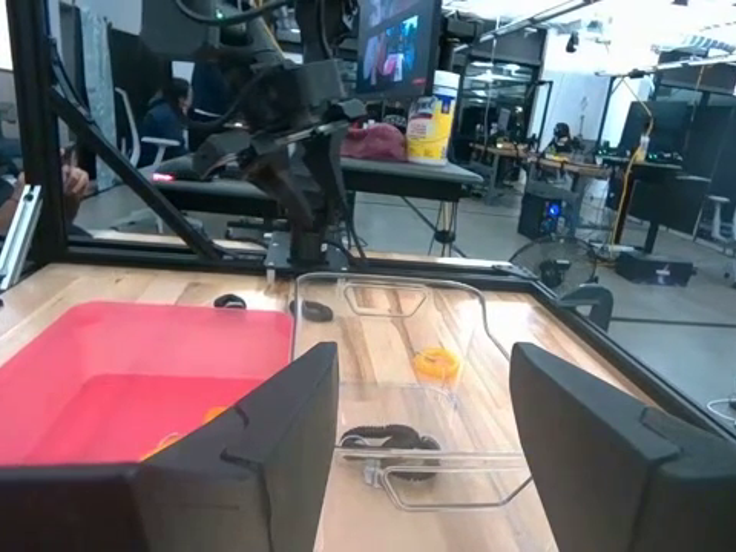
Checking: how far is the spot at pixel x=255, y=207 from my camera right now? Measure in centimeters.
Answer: 108.1cm, roughly.
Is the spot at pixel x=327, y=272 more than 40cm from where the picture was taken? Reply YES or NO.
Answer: YES
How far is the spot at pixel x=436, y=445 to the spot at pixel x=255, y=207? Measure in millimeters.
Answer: About 799mm apart.
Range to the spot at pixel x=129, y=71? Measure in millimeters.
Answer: Looks like 3895mm.
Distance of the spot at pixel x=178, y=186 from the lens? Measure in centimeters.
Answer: Maybe 105.0cm.
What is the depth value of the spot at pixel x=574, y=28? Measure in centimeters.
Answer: 499.5cm from the camera.
